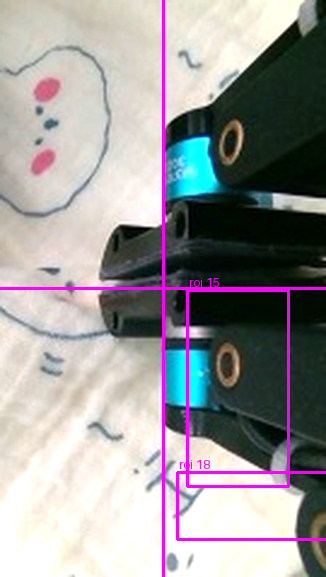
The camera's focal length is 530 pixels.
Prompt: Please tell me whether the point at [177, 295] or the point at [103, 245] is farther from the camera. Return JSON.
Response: {"answer": "point at [103, 245]"}

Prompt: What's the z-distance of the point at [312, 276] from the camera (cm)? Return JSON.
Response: {"answer_cm": 8.2}

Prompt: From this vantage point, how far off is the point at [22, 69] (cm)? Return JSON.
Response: {"answer_cm": 16.6}

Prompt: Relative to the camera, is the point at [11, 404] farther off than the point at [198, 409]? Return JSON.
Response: {"answer": true}

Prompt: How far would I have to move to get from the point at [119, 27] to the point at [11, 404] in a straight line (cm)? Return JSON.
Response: {"answer_cm": 11.5}

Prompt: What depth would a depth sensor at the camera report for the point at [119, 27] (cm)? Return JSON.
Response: {"answer_cm": 15.8}

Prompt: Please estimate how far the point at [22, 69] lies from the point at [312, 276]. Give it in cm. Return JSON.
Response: {"answer_cm": 12.5}

